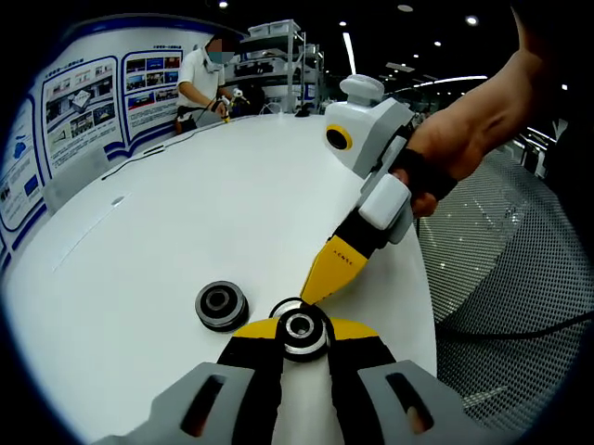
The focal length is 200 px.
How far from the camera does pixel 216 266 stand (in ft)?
0.605

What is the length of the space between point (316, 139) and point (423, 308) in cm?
60.9

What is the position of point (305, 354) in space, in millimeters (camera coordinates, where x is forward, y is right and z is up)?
(108, 2, -82)

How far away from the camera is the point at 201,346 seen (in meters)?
0.118

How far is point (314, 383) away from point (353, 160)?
0.184 metres

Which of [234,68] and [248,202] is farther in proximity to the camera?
[234,68]

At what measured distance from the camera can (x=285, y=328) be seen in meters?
0.118

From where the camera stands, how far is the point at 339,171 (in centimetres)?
38.3

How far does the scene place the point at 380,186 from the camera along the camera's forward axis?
10.6cm

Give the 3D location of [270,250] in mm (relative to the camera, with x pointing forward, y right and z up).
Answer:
(206, -33, -24)

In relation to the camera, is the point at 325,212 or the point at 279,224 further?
the point at 325,212

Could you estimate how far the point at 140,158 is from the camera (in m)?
0.610

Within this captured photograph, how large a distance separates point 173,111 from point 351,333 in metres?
2.829

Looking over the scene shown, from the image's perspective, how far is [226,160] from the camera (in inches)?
17.67

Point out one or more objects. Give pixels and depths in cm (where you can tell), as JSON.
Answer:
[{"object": "thin black rubber ring", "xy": [282, 307]}, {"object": "small metal wheel", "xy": [300, 330], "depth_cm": 12.3}]

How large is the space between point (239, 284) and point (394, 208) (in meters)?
0.144

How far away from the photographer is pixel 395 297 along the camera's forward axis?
6.22 inches

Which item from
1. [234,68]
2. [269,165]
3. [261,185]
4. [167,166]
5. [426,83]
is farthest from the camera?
[426,83]
